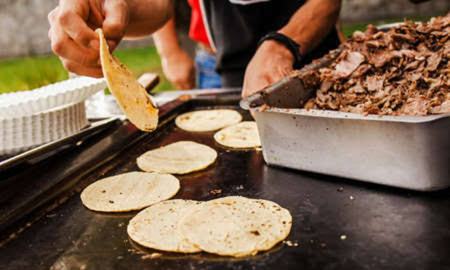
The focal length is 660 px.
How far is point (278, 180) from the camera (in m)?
0.922
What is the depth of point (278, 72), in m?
1.087
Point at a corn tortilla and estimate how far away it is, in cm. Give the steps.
Pixel: (236, 225)
Endpoints: (179, 228), (291, 224)
Size in pixels = sqrt((291 - 179)^2 + (228 - 224)^2) = 112 px
True size ≈ 14.0 cm
Depth = focal length * true size / size in pixels = 660 * 14.0 / 112 = 82.5 cm
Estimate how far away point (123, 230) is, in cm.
84.3
